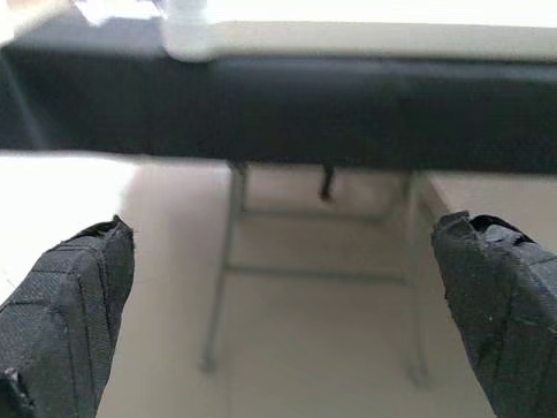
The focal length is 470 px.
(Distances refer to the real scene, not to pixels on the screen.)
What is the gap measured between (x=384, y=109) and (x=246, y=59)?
0.150 m

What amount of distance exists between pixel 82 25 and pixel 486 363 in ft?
1.885

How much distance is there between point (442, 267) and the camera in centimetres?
10.1

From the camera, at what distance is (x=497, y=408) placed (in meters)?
0.085

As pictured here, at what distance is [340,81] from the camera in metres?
0.468

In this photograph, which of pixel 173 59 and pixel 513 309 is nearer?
pixel 513 309

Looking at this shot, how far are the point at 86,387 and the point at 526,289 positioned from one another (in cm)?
7.3

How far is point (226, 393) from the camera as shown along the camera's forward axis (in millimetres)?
928

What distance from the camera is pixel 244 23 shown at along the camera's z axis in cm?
45.2

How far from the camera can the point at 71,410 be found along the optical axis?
0.234ft

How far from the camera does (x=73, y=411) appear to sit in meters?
0.072

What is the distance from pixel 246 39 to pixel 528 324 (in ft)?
1.423

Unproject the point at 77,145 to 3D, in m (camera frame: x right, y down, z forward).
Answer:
(-0.223, -0.070, 0.496)

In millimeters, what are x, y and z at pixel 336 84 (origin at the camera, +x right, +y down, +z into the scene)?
(58, -125, 468)

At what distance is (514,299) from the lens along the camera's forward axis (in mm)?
78

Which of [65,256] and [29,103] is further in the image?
[29,103]

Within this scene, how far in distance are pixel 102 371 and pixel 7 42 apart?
502mm

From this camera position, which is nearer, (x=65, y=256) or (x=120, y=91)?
(x=65, y=256)

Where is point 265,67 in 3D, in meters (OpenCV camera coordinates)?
(-0.014, -0.142, 0.460)

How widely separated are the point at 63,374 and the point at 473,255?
0.073m

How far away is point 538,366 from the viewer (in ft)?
0.242
